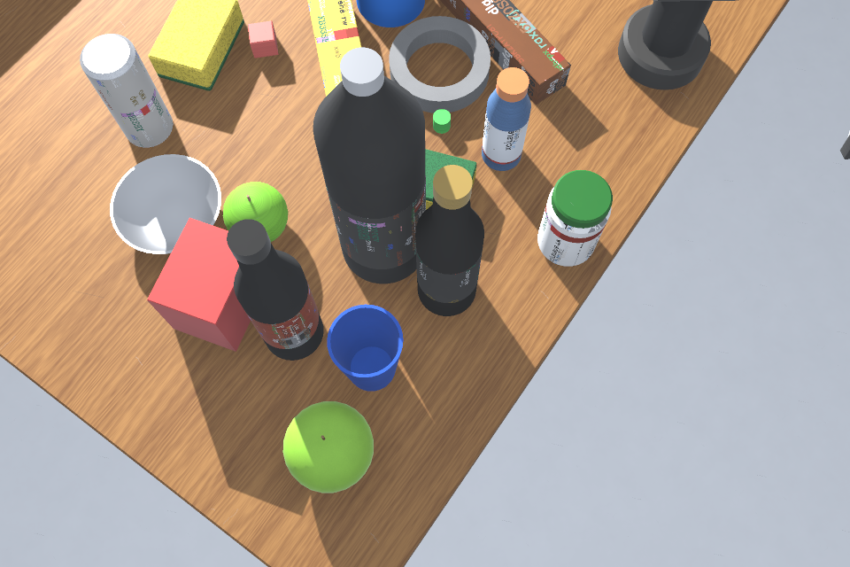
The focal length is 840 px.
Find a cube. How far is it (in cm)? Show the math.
Pixel: (263, 39)
Edges: (260, 22), (265, 56)
Apparent span = sqrt((265 - 260)^2 + (56 - 22)^2) = 34 px
True span: about 3.7 cm
Distance = focal length * true span / apparent span = 840 * 3.7 / 34 = 91.4 cm
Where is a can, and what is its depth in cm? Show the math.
Pixel: (127, 89)
Edges: (105, 105), (149, 76)
Apparent span = sqrt((149 - 105)^2 + (105 - 76)^2) = 53 px
True span: about 5.2 cm
Distance = focal length * true span / apparent span = 840 * 5.2 / 53 = 82.4 cm
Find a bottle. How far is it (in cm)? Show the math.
Pixel: (449, 244)
Edges: (415, 240), (482, 240)
Apparent span = 482 - 415 = 67 px
True span: about 5.7 cm
Distance = focal length * true span / apparent span = 840 * 5.7 / 67 = 71.5 cm
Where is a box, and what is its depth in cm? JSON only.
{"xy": [201, 287], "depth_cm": 76.5}
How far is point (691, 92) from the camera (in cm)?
93.8
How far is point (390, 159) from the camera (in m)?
0.636
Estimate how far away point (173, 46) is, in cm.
91.7
